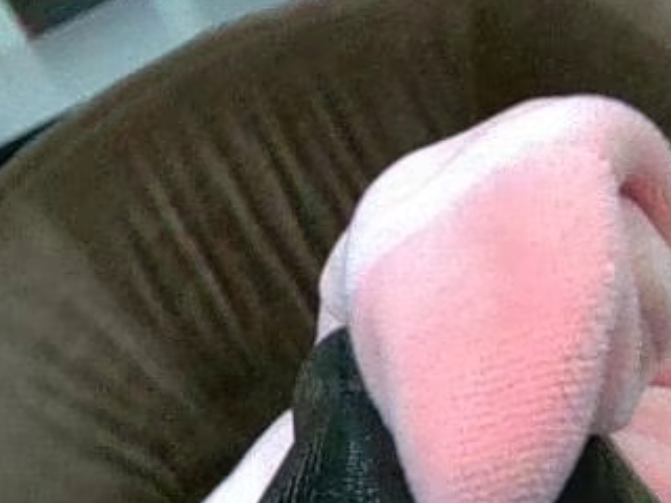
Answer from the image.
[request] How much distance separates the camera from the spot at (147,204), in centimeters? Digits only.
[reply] 81.9
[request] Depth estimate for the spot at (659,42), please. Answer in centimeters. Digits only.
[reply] 64.7
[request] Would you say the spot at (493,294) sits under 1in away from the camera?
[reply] No.
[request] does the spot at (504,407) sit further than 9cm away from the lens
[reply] No.
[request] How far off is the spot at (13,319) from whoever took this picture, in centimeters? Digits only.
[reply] 76.6
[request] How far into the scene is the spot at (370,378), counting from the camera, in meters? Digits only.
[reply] 0.068
